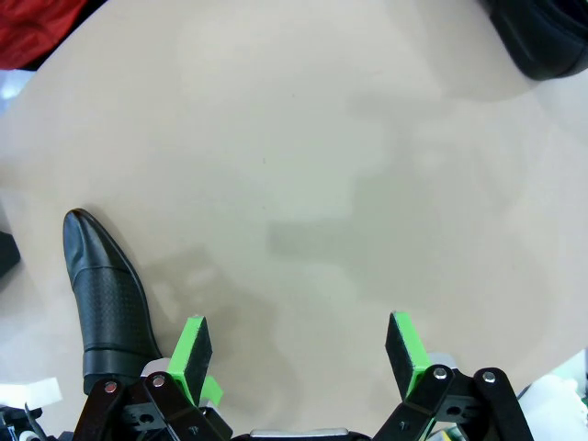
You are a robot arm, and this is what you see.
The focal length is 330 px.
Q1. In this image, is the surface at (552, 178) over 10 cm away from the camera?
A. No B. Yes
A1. B. Yes

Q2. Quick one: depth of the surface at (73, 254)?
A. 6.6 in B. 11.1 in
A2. B. 11.1 in

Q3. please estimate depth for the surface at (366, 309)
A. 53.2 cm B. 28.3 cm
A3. B. 28.3 cm

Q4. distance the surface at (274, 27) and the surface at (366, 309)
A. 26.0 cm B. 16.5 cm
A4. A. 26.0 cm

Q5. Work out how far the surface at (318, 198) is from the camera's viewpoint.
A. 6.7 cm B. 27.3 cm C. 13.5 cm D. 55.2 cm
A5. B. 27.3 cm

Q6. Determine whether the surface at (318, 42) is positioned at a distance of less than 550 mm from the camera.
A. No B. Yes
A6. B. Yes

